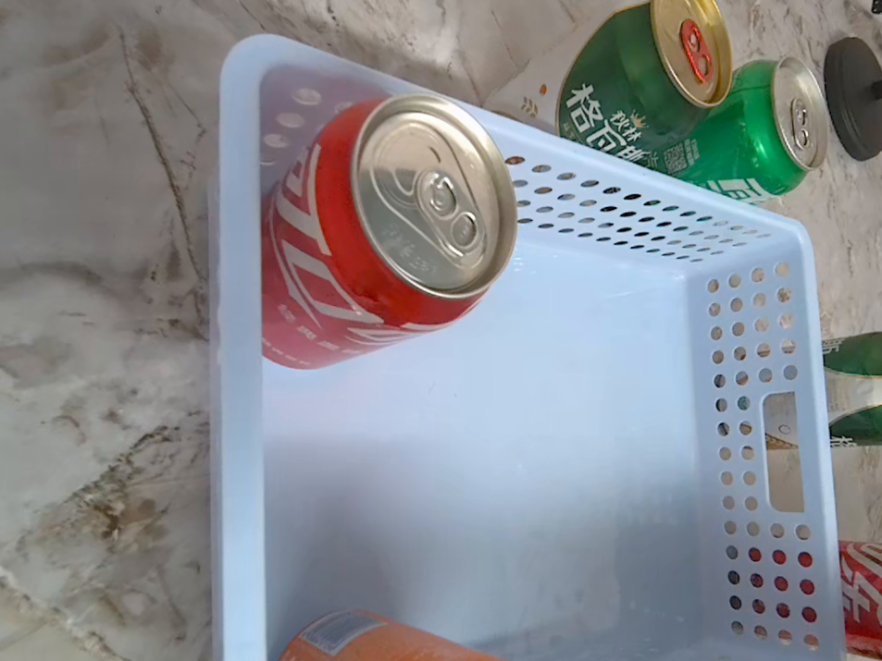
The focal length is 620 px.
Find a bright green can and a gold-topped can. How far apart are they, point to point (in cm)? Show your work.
Bright green can: pixel (756, 146), depth ≈ 30.5 cm
Gold-topped can: pixel (639, 73), depth ≈ 25.4 cm
Difference across the image ≈ 7.1 cm
Depth difference = 30.5 − 25.4 = 5.1 cm
Distance = √(difference across the image² + depth difference²) = √(7.1² + 5.1²) = 8.7 cm
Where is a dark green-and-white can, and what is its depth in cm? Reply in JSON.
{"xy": [879, 373], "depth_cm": 35.7}
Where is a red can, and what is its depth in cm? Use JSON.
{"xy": [392, 215], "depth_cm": 16.6}
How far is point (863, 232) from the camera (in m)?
0.623
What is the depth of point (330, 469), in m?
0.265
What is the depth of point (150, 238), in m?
0.234
